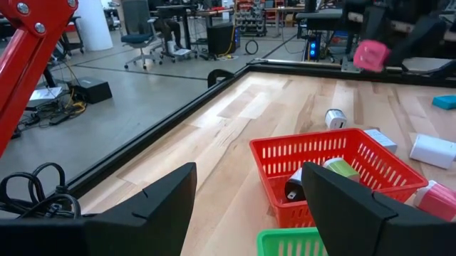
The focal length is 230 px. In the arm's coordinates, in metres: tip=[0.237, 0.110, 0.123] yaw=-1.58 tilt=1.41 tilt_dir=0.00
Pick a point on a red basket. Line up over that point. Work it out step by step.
Red basket: pixel (281, 152)
Going straight down, the gripper lands: below the image
Gap right in the image: about 0.049 m
Gap up in the image: about 0.164 m
Image right, in the arm's axes = (cos(yaw), sin(yaw)) = (cos(-1.58), sin(-1.58)) = (-0.009, -1.000)
Image up, in the arm's axes = (-sin(yaw), cos(yaw)) = (1.000, -0.009)
Move = gap right * image right + gap up * image up = 0.049 * (-0.009, -1.000) + 0.164 * (1.000, -0.009) = (0.164, -0.050) m
New position = tip + move = (0.237, 0.110) + (0.164, -0.050) = (0.401, 0.060) m
Length of the move = sqrt(0.164^2 + (-0.050)^2) = 0.171 m
Lined up already (within 0.02 m)? 0.171 >= 0.02, so no
